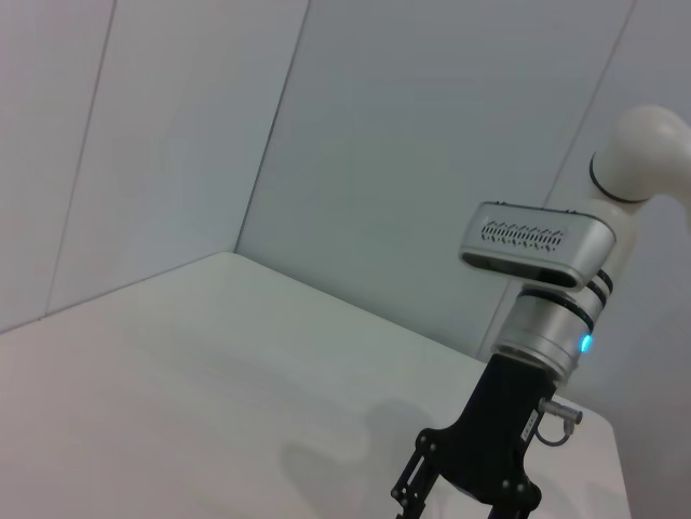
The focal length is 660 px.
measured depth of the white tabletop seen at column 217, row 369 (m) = 0.66
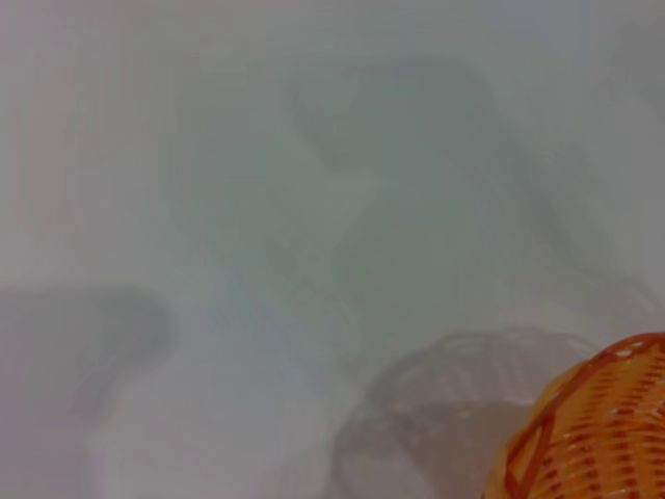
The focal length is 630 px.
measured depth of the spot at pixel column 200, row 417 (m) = 0.24
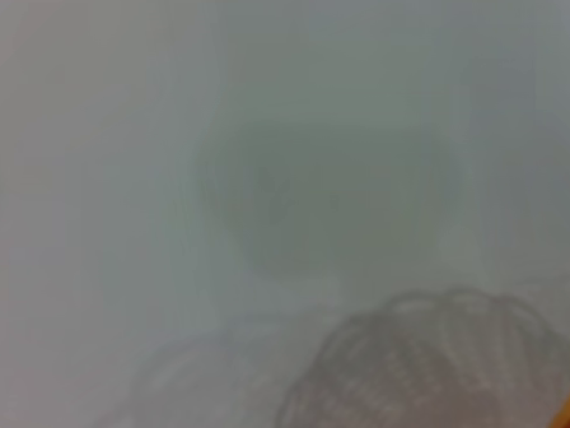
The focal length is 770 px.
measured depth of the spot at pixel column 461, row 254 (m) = 0.31
